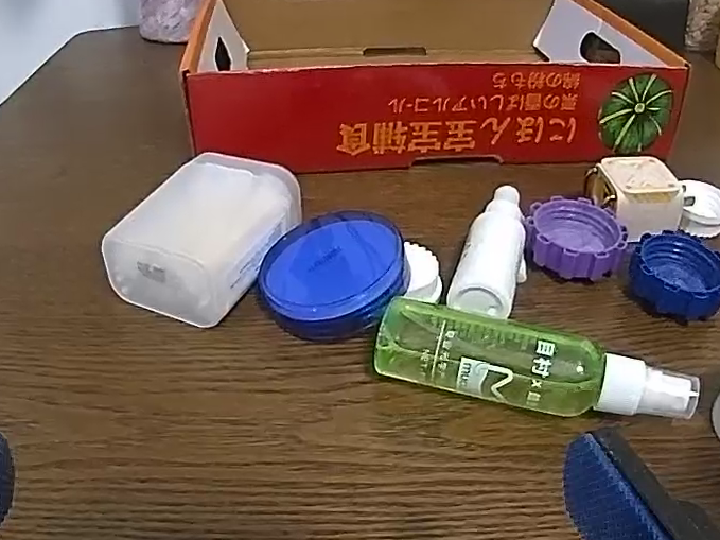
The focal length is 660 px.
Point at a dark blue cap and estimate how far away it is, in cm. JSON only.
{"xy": [329, 280], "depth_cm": 27.3}
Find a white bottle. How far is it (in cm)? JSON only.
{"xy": [493, 257], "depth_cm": 27.4}
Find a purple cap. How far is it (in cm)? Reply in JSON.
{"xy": [576, 238], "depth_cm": 30.6}
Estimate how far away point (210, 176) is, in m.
0.315
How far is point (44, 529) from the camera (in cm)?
20.1
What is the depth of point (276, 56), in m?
0.570
